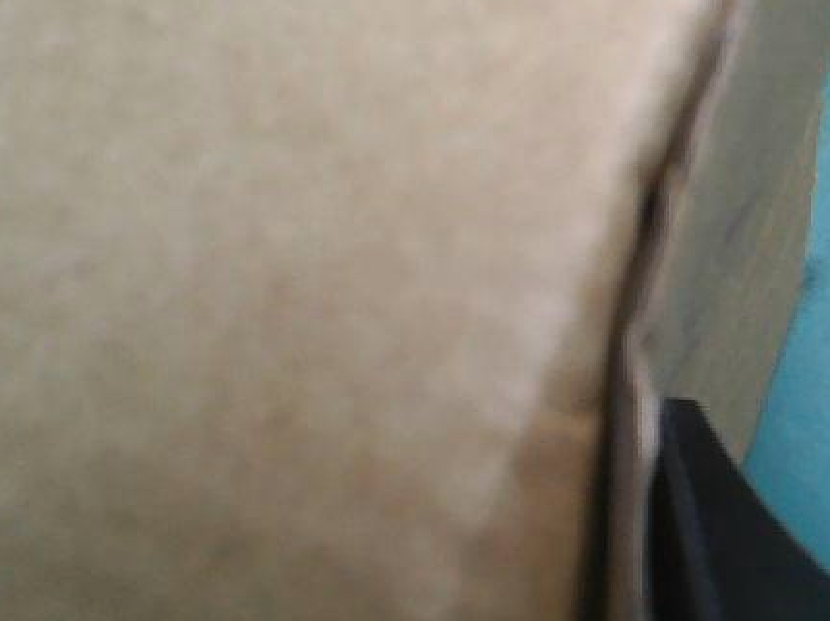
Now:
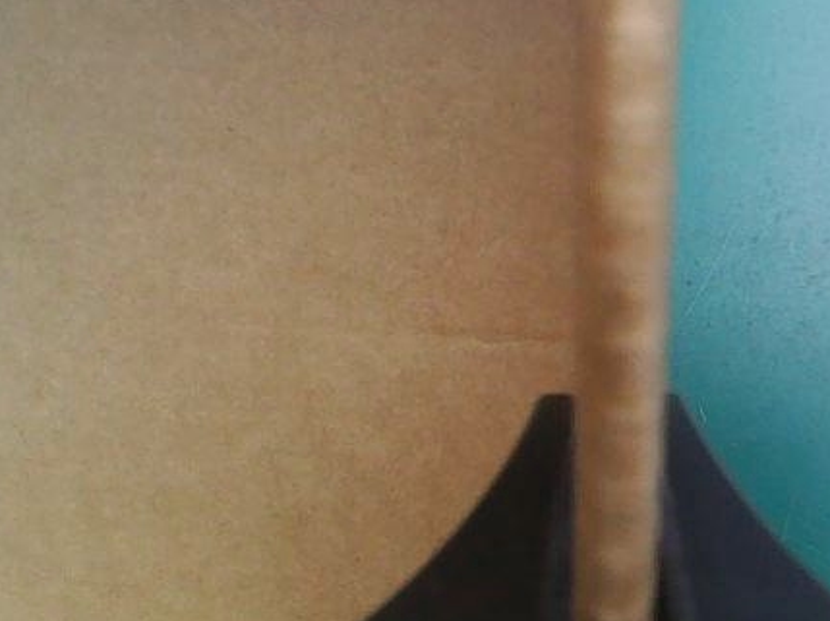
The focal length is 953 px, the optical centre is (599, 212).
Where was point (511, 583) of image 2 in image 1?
on the gripper
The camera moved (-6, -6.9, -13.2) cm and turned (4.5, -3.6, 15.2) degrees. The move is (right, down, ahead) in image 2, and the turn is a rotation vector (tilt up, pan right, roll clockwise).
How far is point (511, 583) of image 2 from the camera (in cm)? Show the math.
Match in image 1: it moves with the camera, so can't triangulate
Depth ≈ 7.8 cm
